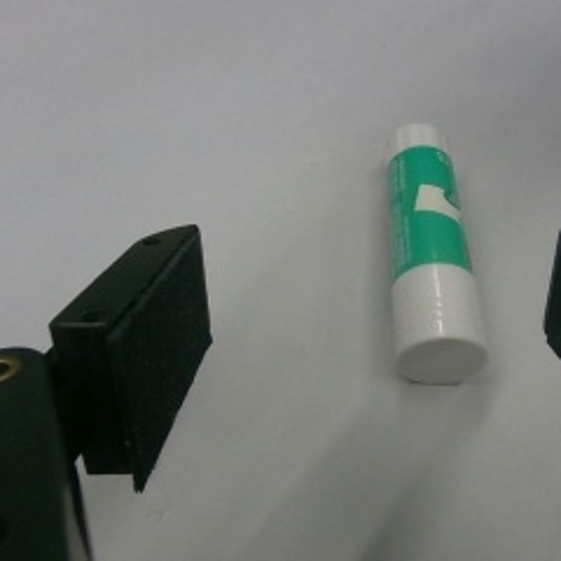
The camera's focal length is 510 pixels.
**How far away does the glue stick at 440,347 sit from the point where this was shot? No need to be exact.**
around 0.14 m

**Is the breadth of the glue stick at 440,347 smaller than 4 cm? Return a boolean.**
true

